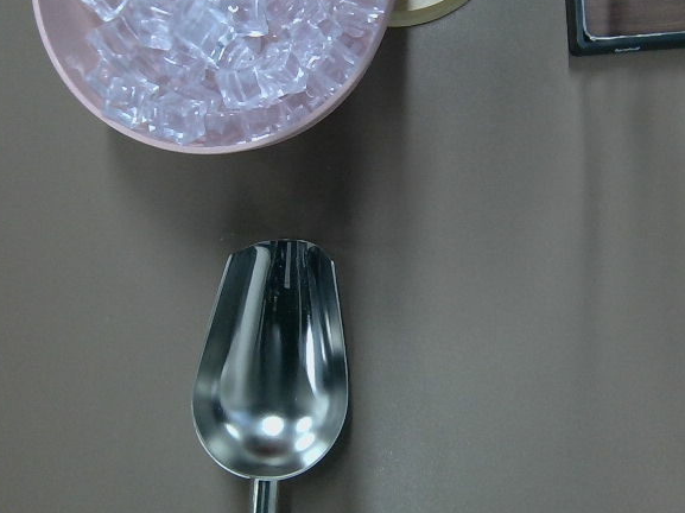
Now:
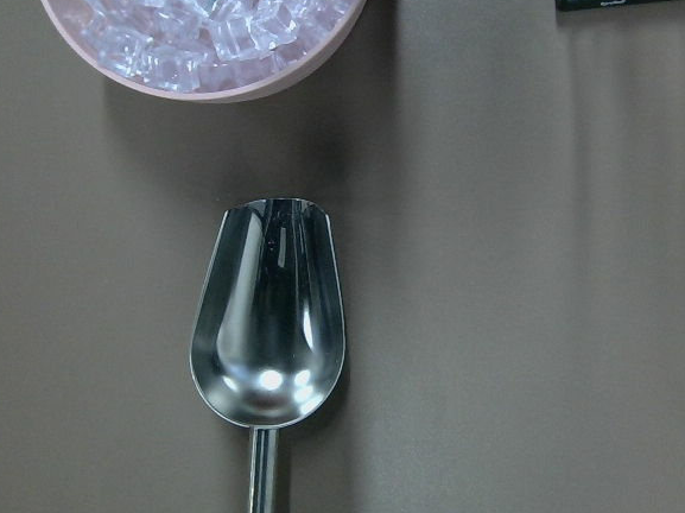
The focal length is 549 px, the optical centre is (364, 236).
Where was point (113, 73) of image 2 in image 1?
[117, 123]
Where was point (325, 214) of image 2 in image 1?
[330, 259]
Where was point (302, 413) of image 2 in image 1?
[304, 464]
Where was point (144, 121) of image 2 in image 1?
[148, 157]
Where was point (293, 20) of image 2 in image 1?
[302, 69]
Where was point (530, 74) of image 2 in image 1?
[540, 119]
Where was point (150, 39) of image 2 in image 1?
[156, 88]
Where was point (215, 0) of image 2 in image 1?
[223, 47]
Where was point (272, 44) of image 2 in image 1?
[280, 92]
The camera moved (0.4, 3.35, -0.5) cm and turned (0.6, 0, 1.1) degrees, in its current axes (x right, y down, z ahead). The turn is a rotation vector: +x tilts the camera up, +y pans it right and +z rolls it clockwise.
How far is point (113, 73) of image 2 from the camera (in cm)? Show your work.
In image 1: (117, 123)
Lens distortion: small
With the camera's turn undone = (117, 123) rotated by (-0.6, 0, -1.1) degrees = (115, 134)
Parallax in y = 134 - 73 = 61 px
Pixels from centre = 134 - 236 = -102 px
Depth = (focal length * move down - pixels from centre * move ahead) / parallax = (549 * 3.35 - (-102) * (-0.5)) / 61 = (1839.15 - 51) / 61 = 1788.15 / 61 = 29.3 cm
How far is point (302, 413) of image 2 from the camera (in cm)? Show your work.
In image 1: (304, 464)
Lens distortion: small
With the camera's turn undone = (304, 464) rotated by (-0.6, 0, -1.1) degrees = (308, 472)
Parallax in y = 472 - 413 = 59 px
Pixels from centre = 472 - 236 = 236 px
Depth = (focal length * move down - pixels from centre * move ahead) / parallax = (549 * 3.35 - 236 * (-0.5)) / 59 = (1839.15 - (-118)) / 59 = 1957.15 / 59 = 33.2 cm
